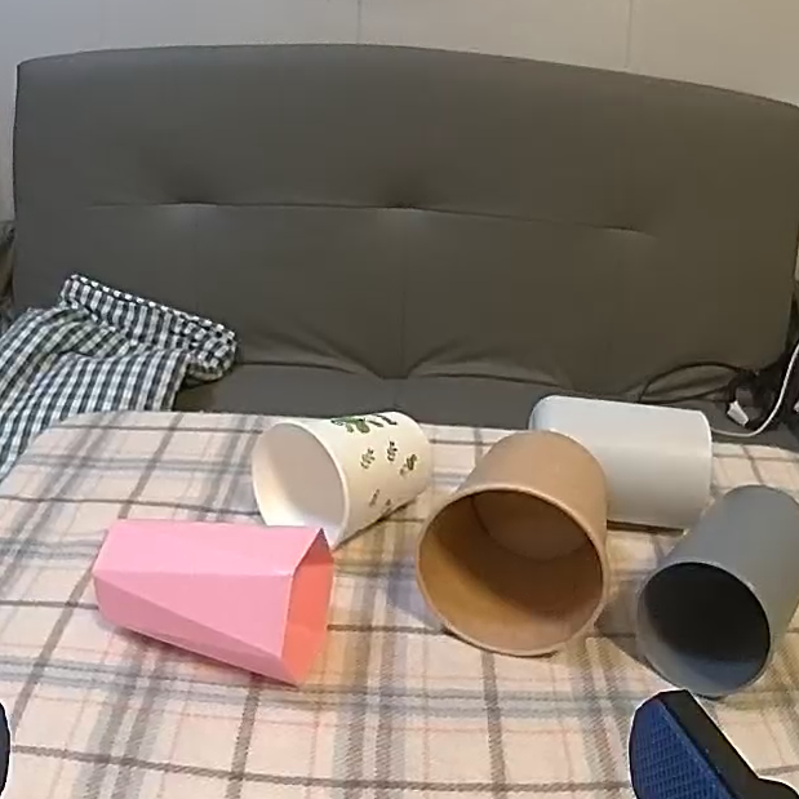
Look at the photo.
Trimming the picture from its right side, which would disappear sooner: the grey cup located at (715, 612) or the brown paper cup located at (514, 559)?
the grey cup

If someone named the wrong side of the brown paper cup located at (514, 559) for the grey cup located at (715, 612) from the camera's view, which side would a correction say: left or right?
right

Scanning the photo from its right edge to its left, does the centre come after or before the checked cloth located at (105, 350)?
before

Moving sideways, through which edge could the checked cloth located at (105, 350) leave the frame after the shorter trip: left or right?
left

